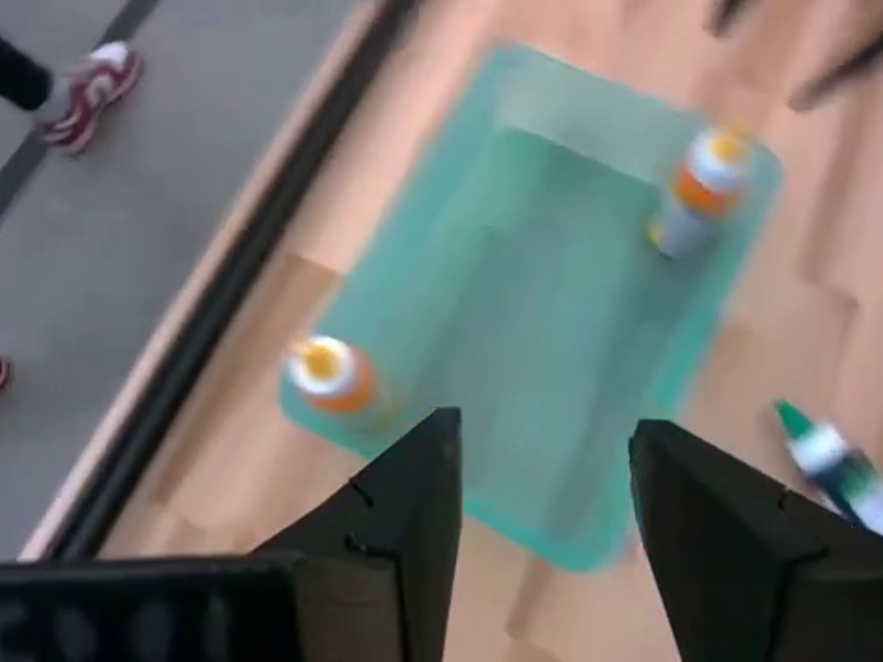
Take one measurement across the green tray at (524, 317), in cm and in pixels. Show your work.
Real span: about 21.8 cm
Opposite edges: (393, 211), (692, 374)
Span in the image = sqrt((692 - 393)^2 + (374 - 211)^2) = 341 px
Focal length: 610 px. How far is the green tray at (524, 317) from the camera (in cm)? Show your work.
Depth = focal length * real span / span in the image = 610 * 21.8 / 341 = 39.0 cm
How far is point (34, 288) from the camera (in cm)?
131.2
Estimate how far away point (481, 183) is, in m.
0.406
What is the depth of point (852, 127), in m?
0.413
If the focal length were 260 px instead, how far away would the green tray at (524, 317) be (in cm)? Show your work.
Depth = focal length * real span / span in the image = 260 * 21.8 / 341 = 16.6 cm
